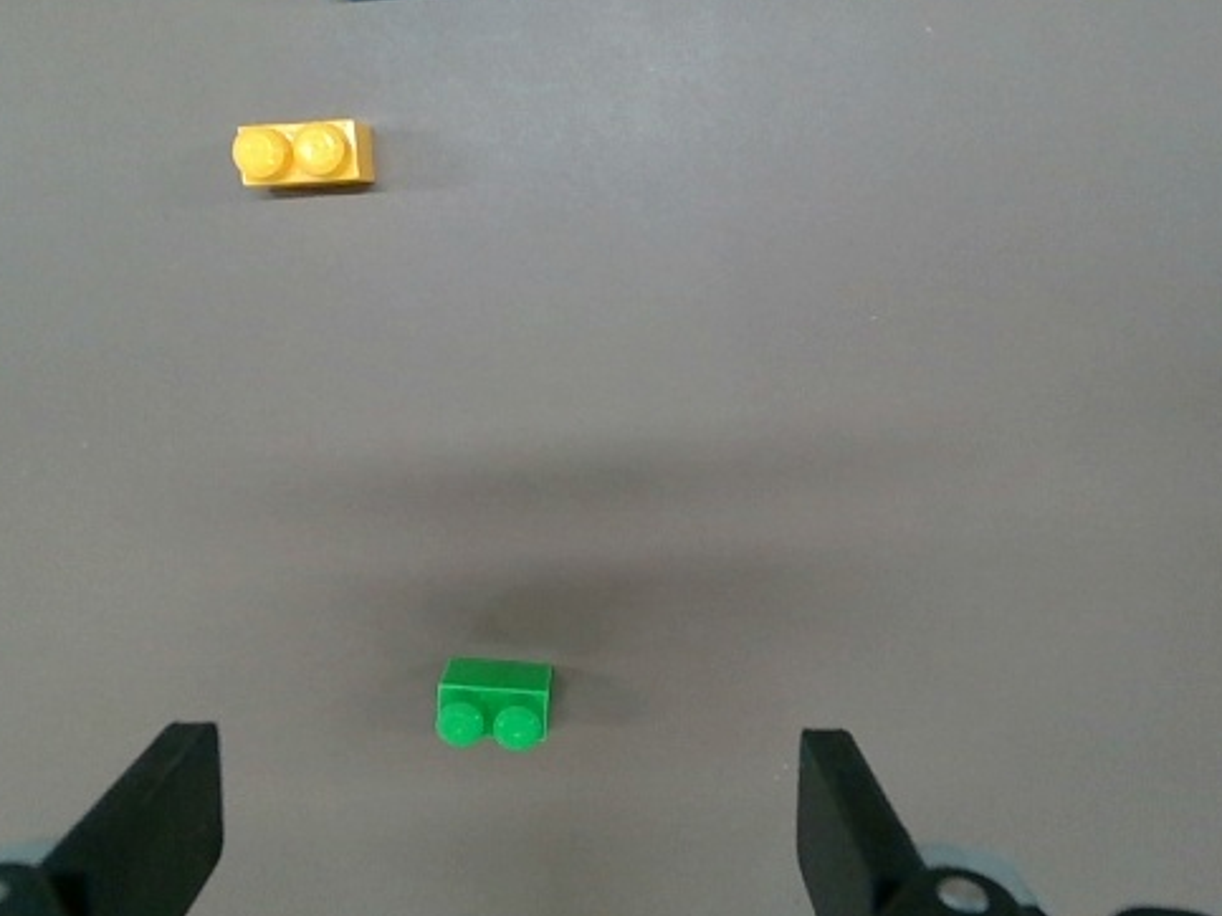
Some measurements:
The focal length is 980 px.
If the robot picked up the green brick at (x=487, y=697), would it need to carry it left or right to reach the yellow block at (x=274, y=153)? left
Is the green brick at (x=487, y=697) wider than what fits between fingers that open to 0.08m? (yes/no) no
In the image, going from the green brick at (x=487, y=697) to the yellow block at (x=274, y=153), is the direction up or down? up
